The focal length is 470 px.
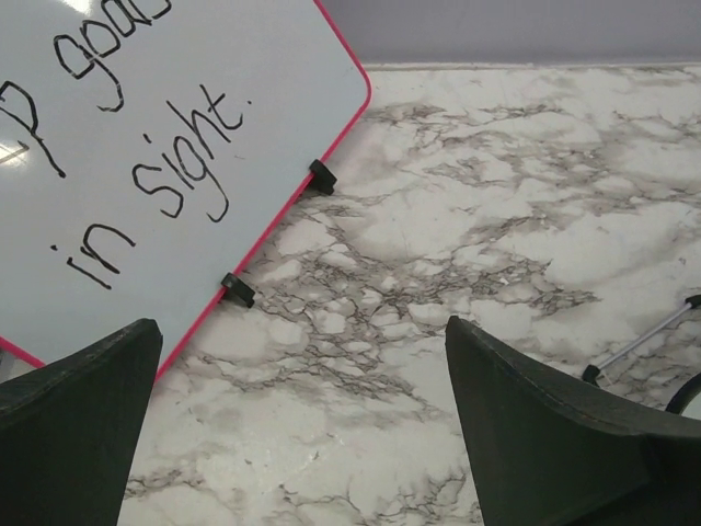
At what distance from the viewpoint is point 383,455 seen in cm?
38.5

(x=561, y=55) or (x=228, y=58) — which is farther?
(x=561, y=55)

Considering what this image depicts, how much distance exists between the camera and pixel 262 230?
44.6 cm

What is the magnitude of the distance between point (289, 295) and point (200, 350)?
9.5 centimetres

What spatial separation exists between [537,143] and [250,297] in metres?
0.375

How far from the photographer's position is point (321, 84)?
48.3 cm

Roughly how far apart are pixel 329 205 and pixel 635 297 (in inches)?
12.27

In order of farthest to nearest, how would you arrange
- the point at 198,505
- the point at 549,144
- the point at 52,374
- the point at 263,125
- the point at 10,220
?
the point at 549,144 → the point at 263,125 → the point at 198,505 → the point at 10,220 → the point at 52,374

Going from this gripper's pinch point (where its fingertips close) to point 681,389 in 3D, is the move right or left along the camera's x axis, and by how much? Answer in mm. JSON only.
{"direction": "right", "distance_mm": 171}

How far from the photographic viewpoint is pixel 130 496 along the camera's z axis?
360 millimetres

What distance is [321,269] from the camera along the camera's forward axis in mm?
466

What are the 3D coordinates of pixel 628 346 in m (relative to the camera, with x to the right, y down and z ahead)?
(0.249, 0.076, 0.438)

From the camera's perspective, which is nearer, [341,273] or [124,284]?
[124,284]

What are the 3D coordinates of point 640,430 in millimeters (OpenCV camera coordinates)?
(39, 23, 66)

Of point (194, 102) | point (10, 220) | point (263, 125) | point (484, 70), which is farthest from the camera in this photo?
point (484, 70)

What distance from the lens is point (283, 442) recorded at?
38.6 cm

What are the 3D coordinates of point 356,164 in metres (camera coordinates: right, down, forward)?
(0.006, -0.109, 0.532)

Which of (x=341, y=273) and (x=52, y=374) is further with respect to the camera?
(x=341, y=273)

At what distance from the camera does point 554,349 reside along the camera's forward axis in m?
0.437

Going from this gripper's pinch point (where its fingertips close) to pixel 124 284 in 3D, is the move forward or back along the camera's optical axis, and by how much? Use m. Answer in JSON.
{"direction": "forward", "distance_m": 0.217}

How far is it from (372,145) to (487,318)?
23.5 cm

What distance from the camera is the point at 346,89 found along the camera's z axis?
0.506m

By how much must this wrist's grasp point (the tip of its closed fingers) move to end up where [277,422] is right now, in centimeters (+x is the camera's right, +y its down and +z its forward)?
(-4.6, 11.3, 24.6)

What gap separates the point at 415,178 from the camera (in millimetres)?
527

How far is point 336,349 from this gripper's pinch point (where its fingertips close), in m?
0.285

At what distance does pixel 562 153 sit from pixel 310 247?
1.016 ft

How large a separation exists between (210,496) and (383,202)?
0.322 metres
